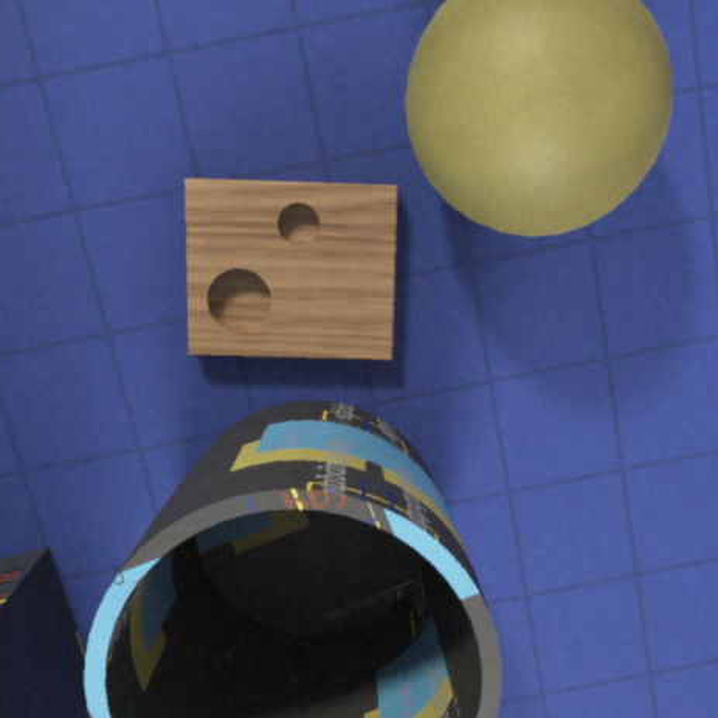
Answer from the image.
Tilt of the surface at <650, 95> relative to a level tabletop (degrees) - 41 deg
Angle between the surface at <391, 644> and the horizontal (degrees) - 86 deg
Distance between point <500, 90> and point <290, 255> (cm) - 9.1 cm
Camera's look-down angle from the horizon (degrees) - 79 deg
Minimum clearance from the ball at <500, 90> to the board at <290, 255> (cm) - 1.4 cm
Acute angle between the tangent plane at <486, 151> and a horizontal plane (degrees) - 37 deg
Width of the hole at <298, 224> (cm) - 1.3 cm
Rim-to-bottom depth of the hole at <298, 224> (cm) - 0.7 cm
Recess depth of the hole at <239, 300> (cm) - 0.8 cm
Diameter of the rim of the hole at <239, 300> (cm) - 2.0 cm
